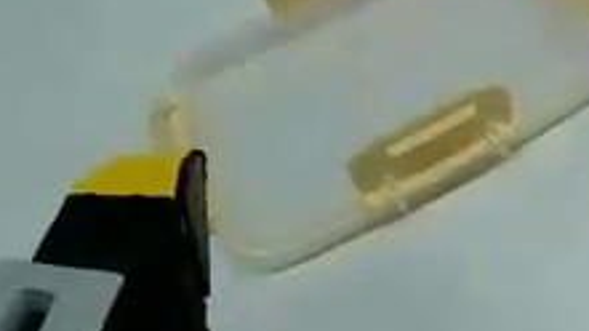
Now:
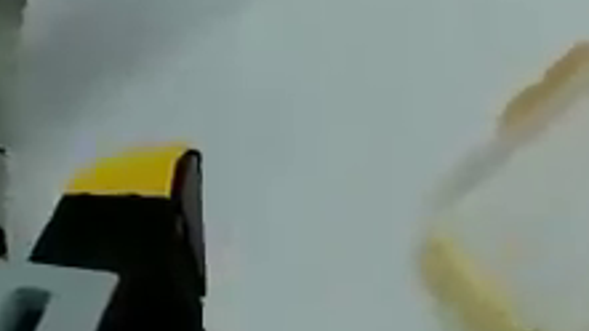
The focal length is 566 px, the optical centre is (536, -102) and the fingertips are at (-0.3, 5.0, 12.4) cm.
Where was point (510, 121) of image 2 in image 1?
[280, 4]
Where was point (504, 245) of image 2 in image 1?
[229, 130]
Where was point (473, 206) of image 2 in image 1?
[220, 85]
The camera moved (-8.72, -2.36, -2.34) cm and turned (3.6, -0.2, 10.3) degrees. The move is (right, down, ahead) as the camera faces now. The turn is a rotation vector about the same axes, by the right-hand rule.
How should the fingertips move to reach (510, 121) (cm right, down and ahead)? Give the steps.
Same point in image 1: (280, 4)
Lens distortion: too large to triangulate
Estimated depth ≈ 24.4 cm
Right of the camera ≈ -1.2 cm
Down from the camera ≈ 10.1 cm
From the fingertips = (right, down, depth) − fingertips = (-1.2, 10.1, 24.4) − (-0.3, 5.0, 12.4) = (-0.9, 5.1, 12.0) cm
Would the fingertips close on that exact spot? no
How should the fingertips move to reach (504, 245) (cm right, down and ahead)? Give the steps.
Same point in image 1: (229, 130)
Lens distortion: too large to triangulate
Estimated depth ≈ 21.6 cm
Right of the camera ≈ -1.4 cm
Down from the camera ≈ 15.3 cm
From the fingertips = (right, down, depth) − fingertips = (-1.4, 15.3, 21.6) − (-0.3, 5.0, 12.4) = (-1.1, 10.3, 9.2) cm
Would the fingertips close on that exact spot? no
